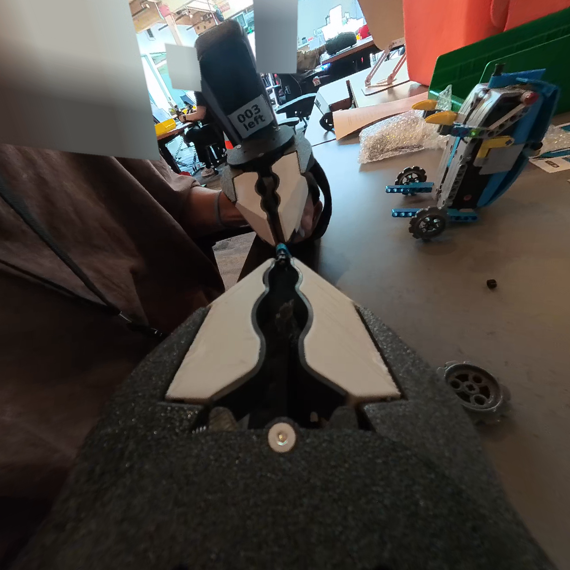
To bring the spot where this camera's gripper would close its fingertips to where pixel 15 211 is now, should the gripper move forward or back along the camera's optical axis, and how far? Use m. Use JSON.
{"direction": "forward", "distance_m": 0.048}

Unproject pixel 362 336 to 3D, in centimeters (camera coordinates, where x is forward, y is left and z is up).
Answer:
(8.2, -2.6, -1.8)

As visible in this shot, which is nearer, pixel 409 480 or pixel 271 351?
pixel 409 480

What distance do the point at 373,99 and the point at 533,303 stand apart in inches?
37.00

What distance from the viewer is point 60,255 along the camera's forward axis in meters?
0.214

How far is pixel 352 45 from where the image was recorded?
2.271 meters

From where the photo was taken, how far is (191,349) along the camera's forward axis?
7.7 centimetres

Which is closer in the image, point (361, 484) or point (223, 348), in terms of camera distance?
point (361, 484)

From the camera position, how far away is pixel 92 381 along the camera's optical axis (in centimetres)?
21.6

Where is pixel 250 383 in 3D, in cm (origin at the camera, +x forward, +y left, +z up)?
(6.9, 1.0, -2.8)

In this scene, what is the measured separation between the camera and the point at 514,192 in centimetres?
28.6

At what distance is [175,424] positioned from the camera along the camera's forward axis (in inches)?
2.26

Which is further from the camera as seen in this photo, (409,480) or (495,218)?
(495,218)

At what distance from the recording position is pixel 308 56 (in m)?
2.359

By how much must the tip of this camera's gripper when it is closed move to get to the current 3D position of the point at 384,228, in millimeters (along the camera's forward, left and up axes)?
(163, -133, 59)

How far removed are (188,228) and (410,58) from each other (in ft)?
2.925

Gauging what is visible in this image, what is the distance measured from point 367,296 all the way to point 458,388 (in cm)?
10.9

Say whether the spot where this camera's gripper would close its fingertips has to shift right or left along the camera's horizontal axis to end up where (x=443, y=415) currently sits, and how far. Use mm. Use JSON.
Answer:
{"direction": "right", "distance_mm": 40}

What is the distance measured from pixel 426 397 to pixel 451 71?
27.86 inches

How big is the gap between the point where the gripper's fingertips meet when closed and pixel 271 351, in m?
0.094

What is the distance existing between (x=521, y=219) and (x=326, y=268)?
0.210 metres

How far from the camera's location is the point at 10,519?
161mm

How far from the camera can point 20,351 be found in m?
0.180

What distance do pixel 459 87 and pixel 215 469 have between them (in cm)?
75.1

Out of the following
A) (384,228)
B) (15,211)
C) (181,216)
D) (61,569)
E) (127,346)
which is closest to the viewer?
(61,569)

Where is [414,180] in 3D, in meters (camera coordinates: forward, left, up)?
(0.339, -0.184, 0.148)

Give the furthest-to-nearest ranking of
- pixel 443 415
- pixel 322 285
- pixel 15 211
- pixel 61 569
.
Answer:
pixel 15 211, pixel 322 285, pixel 443 415, pixel 61 569
